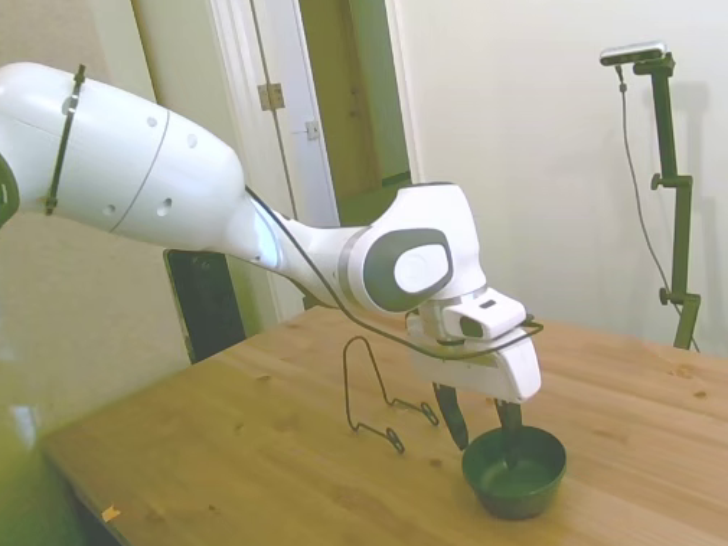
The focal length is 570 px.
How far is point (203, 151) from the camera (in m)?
0.450
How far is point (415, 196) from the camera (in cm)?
62.7
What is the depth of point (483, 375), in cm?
65.4
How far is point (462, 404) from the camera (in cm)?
74.0
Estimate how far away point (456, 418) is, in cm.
73.2
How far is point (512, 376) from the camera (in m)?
0.614
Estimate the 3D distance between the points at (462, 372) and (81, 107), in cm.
47.1
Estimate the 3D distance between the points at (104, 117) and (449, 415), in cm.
52.3
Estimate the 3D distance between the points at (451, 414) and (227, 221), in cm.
39.9
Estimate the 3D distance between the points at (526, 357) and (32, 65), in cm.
50.8
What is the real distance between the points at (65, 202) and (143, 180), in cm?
5.2
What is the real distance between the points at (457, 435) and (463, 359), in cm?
12.7
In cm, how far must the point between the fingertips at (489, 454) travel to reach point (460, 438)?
4.4
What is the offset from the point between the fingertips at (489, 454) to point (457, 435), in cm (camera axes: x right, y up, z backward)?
-3.9, 1.6, -2.0
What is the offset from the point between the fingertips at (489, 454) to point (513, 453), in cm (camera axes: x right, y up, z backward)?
2.6, 1.9, 4.3
